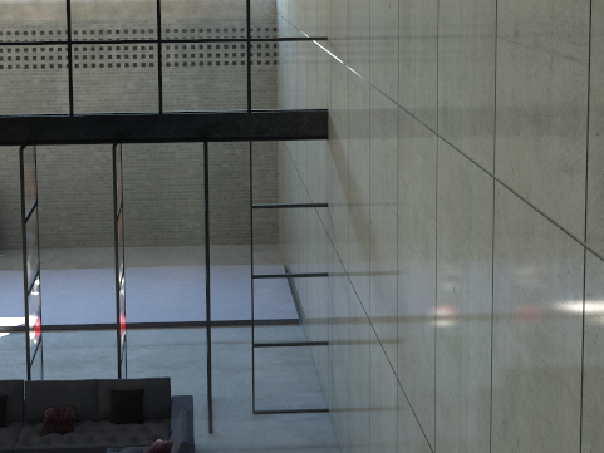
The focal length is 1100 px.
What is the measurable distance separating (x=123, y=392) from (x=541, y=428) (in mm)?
8100

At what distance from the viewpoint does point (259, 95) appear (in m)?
13.3

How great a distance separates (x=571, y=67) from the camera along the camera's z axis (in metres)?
4.82

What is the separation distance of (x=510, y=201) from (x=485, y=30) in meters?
1.00

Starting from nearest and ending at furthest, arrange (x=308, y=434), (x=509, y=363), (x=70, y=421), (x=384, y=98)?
(x=509, y=363), (x=384, y=98), (x=70, y=421), (x=308, y=434)

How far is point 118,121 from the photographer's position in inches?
521

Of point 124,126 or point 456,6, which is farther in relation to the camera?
point 124,126

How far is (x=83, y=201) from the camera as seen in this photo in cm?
2142

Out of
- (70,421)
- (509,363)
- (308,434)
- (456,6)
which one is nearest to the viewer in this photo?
(509,363)

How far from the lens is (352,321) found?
11964mm

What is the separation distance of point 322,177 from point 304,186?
0.24 m

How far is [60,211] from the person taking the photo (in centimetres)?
2143

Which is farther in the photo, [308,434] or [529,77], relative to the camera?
[308,434]

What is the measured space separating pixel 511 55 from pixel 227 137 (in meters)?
7.97

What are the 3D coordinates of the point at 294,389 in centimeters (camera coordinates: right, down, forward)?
(-11, 202, 1431)

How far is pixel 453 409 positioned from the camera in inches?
292

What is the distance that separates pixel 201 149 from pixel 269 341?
7.99 m

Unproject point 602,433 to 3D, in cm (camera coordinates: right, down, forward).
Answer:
(122, 83, 476)

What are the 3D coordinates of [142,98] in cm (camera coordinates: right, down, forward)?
(-193, -154, 1319)

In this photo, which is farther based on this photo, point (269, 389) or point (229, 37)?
point (269, 389)

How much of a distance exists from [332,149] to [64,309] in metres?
6.66

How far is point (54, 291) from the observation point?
18697mm

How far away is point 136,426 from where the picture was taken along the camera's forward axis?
1287 centimetres
